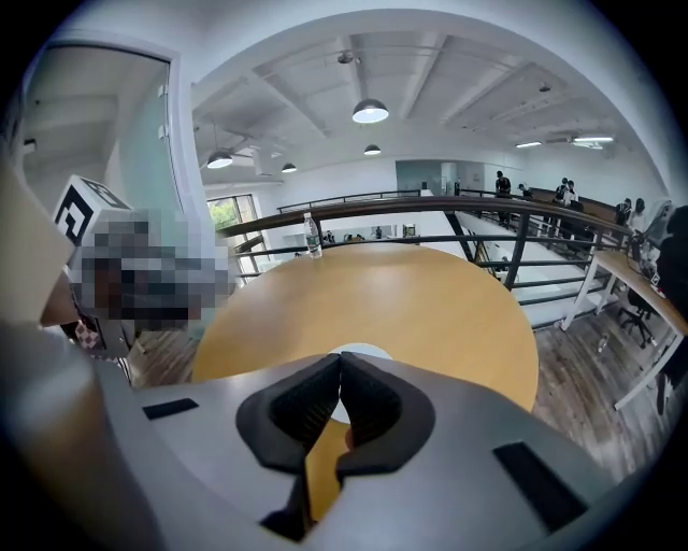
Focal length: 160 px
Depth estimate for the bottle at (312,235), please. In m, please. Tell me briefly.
The bottle at (312,235) has a depth from the camera of 0.760 metres.

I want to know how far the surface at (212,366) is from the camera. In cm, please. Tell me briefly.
The camera sees the surface at (212,366) at a depth of 29.9 centimetres.

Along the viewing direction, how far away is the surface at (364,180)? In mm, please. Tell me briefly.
The depth of the surface at (364,180) is 5470 millimetres.

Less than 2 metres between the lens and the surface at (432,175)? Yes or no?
no

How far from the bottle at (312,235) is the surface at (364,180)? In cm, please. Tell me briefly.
The 3D distance between the surface at (364,180) and the bottle at (312,235) comes to 577.5 centimetres.

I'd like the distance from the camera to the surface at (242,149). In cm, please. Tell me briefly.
The distance from the camera to the surface at (242,149) is 286.2 centimetres.

